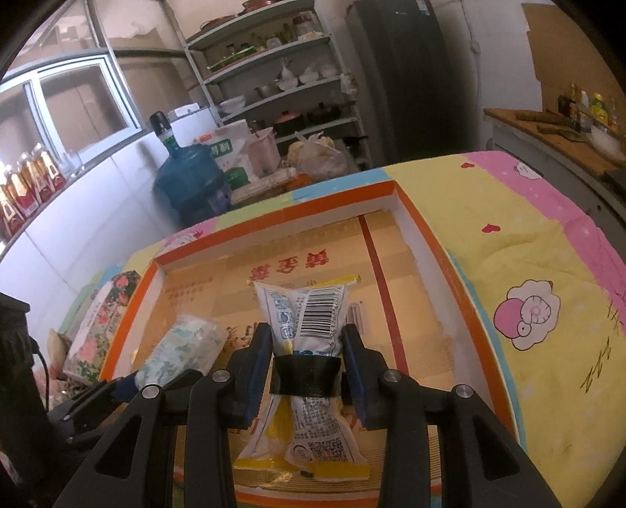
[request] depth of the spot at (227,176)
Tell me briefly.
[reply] The camera is 108.0 cm from the spot at (227,176).
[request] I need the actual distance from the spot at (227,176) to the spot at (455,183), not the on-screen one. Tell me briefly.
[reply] They're about 107.7 cm apart.
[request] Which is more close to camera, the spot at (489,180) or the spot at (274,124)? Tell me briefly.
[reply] The spot at (489,180) is the nearer one.
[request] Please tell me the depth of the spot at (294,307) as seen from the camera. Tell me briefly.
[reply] Estimated at 12.3 cm.
